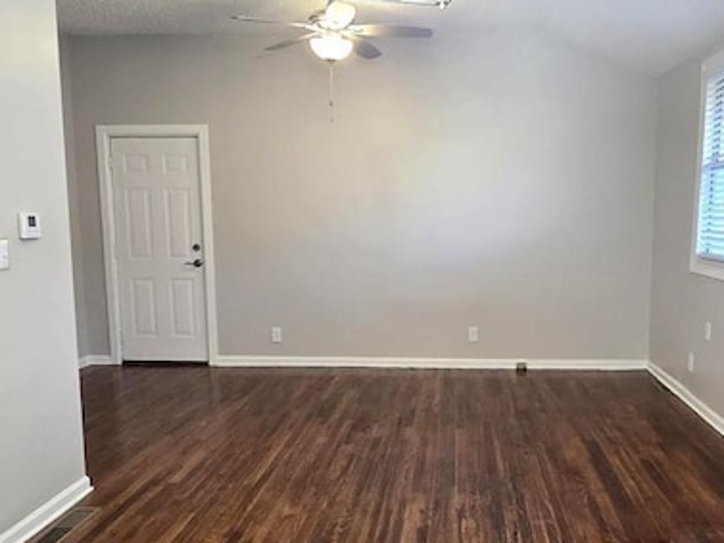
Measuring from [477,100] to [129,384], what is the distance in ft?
11.8

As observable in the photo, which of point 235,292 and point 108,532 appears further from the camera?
point 235,292

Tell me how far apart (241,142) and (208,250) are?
958 millimetres

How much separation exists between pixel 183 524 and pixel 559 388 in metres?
3.00

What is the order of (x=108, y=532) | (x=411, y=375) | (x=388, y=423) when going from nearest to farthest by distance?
(x=108, y=532) → (x=388, y=423) → (x=411, y=375)

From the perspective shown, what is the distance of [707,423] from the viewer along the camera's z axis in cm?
377

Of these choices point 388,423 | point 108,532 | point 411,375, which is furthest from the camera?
point 411,375

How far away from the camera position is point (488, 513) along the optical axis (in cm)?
270

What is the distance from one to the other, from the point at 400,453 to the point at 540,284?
93.7 inches

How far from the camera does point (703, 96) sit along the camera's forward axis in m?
4.11

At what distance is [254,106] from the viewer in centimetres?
549

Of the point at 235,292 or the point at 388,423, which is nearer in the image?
the point at 388,423

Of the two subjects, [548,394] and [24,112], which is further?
[548,394]

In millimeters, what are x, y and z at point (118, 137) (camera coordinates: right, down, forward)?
(-2028, -1124, 5715)

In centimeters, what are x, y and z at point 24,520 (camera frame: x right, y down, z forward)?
(-136, 103, 272)

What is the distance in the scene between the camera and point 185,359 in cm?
578

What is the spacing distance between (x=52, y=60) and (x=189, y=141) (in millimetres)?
2626

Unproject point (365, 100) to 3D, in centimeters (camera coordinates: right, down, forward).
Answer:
(5, -140, 534)

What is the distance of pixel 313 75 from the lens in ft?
17.7

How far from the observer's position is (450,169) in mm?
5282

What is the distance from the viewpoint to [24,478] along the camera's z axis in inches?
108

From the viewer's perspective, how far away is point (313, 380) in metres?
5.15

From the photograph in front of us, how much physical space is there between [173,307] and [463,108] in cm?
304
